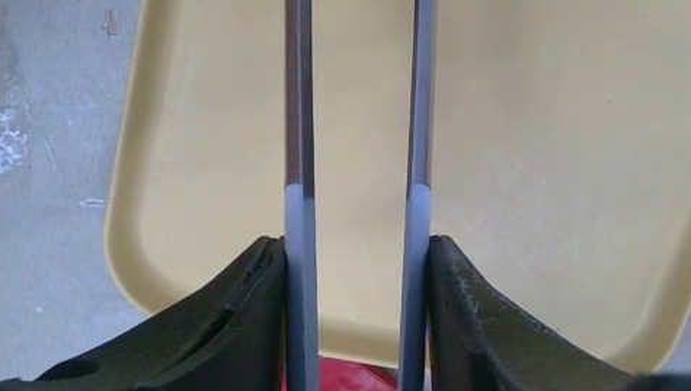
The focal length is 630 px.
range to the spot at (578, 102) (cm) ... 22.2
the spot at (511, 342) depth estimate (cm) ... 8.5
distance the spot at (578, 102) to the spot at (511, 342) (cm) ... 16.1
